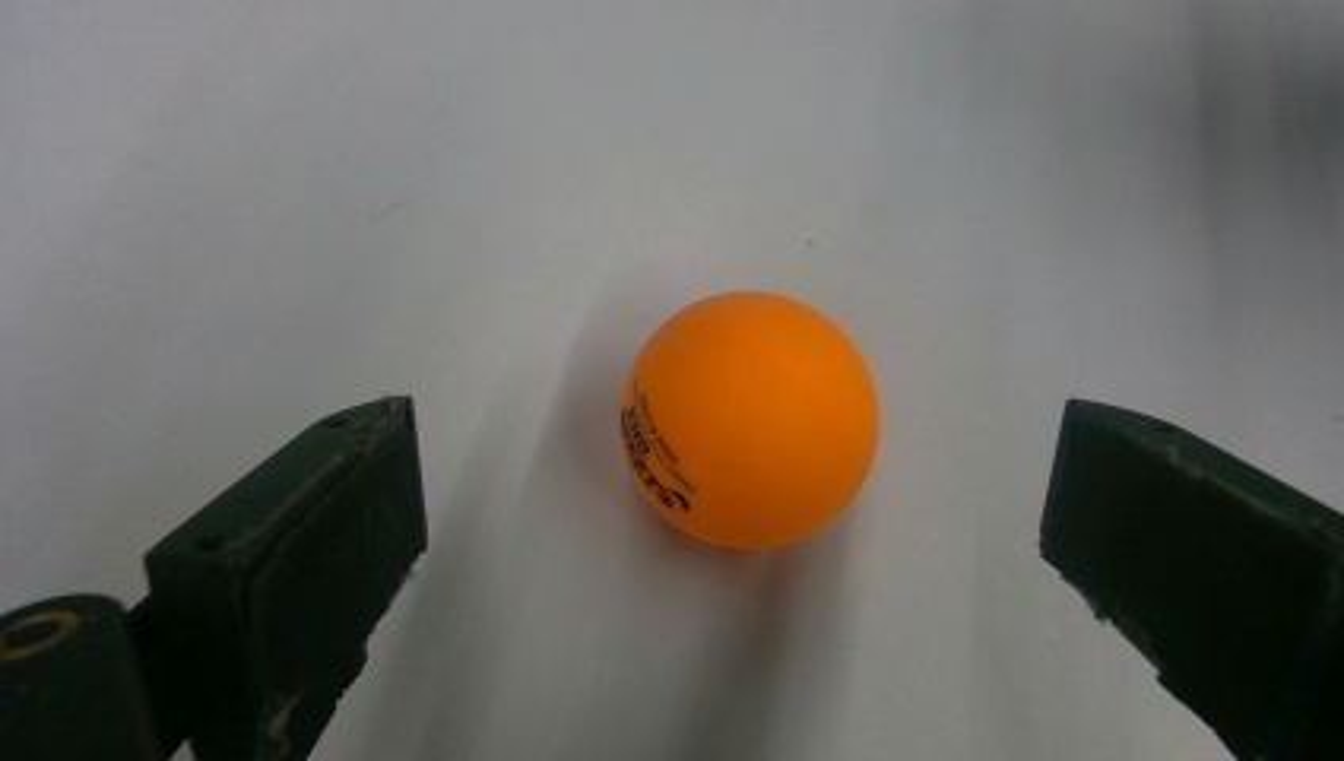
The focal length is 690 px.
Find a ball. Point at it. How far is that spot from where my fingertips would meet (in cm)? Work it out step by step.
Where the fingertips would meet: at (730, 426), depth ≈ 11.4 cm
Ball: at (752, 420), depth ≈ 9.6 cm
Forward = object depth − fingertip depth = 9.6 − 11.4 = -1.8 cm
Right of the fingertips ≈ 0.2 cm
Down from the fingertips ≈ -0.2 cm
Total distance = √(forward² + right² + down²) = √((-1.8)² + 0.2² + (-0.2)²) = 1.8 cm
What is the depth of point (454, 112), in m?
0.15
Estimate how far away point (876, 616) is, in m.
0.13
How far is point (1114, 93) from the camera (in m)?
0.19
